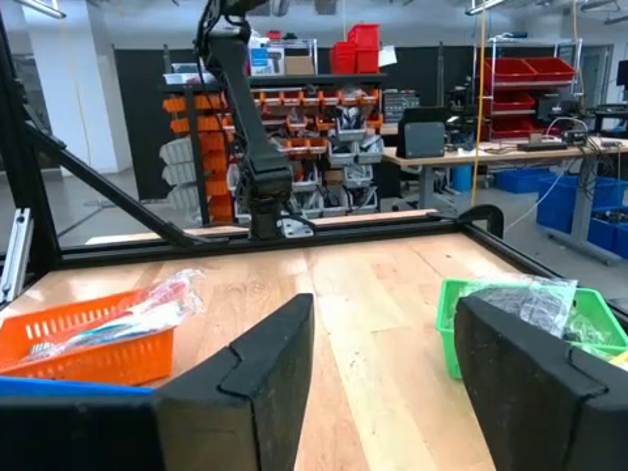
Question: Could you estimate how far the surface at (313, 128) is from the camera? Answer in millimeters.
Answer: 2463 millimeters

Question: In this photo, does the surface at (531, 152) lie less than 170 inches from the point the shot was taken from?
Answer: yep

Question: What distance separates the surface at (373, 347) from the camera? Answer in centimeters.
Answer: 44.2 centimeters

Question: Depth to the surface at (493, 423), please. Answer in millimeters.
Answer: 82 millimeters

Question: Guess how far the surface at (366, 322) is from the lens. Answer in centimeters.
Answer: 49.1 centimeters

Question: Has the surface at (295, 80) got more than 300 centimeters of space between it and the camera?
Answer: nope

